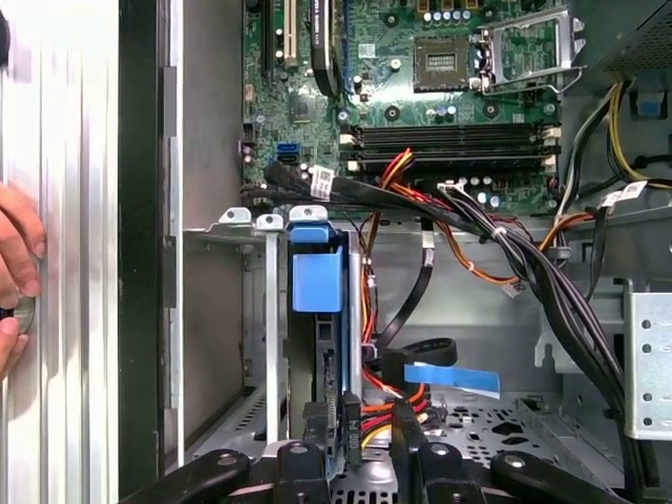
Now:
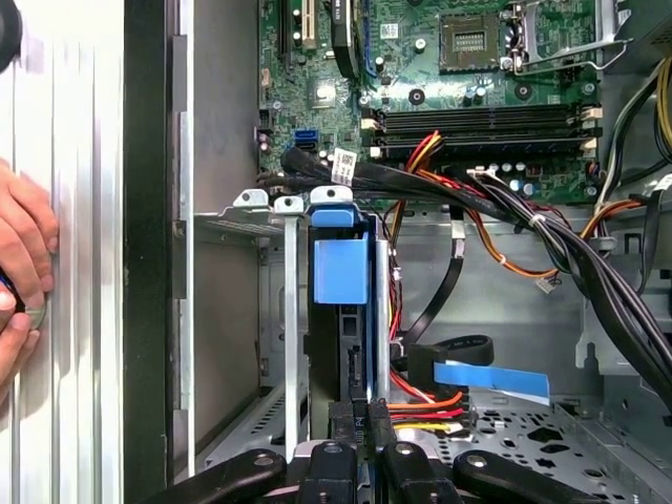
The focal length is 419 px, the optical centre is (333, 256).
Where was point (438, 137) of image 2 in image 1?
[410, 154]
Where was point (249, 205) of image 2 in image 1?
[233, 221]
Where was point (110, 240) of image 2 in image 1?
[98, 247]
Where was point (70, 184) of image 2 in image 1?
[58, 192]
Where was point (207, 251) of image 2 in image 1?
[194, 260]
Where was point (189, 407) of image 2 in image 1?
[179, 407]
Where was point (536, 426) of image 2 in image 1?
[500, 421]
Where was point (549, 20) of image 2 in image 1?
[514, 44]
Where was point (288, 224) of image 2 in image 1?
[269, 238]
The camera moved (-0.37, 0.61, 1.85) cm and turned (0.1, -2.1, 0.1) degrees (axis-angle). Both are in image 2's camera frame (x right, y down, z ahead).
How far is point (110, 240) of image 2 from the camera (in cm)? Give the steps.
In image 1: (98, 247)
Lens distortion: small
Corrected for the turn = (98, 247) rotated by (-0.1, 2.1, -0.1) degrees = (118, 248)
Parallax in x = 118 - 110 = 8 px, too small to triangulate
Depth ≈ 35.5 cm
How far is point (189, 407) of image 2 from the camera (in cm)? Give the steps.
In image 1: (179, 407)
Lens distortion: small
Corrected for the turn = (179, 407) rotated by (-0.1, 2.1, -0.1) degrees = (196, 406)
Parallax in x = 196 - 189 = 7 px, too small to triangulate
Depth ≈ 16.8 cm
